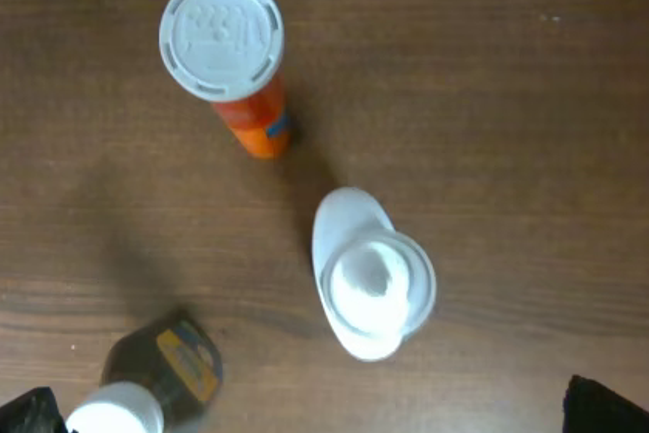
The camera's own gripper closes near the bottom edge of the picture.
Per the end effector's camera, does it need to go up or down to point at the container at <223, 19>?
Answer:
Up.
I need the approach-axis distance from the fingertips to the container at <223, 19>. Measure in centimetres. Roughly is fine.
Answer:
8cm.
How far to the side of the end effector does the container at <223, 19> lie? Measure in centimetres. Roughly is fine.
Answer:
Left: 2cm.
